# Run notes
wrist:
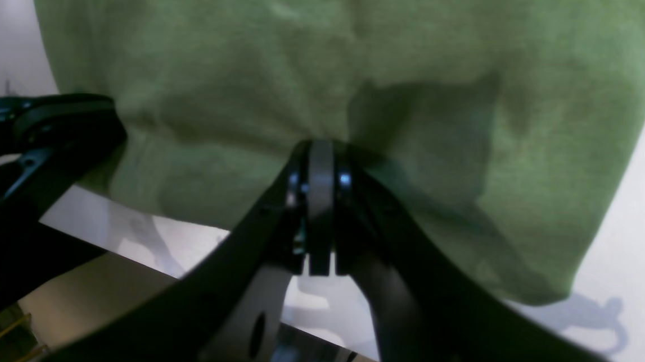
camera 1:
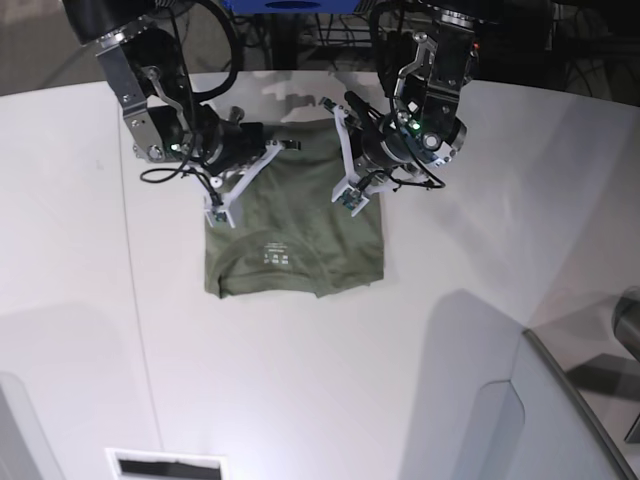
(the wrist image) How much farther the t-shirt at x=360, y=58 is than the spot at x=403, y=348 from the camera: 4.2 cm.
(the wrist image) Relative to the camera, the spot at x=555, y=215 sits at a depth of 9.8 cm.
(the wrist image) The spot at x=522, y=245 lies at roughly 10.5 cm from the camera.
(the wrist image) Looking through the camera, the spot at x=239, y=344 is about 6.0 cm away.
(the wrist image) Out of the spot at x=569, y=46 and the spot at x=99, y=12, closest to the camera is the spot at x=569, y=46.
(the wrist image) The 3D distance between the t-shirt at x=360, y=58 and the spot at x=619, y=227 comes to 10.2 cm.
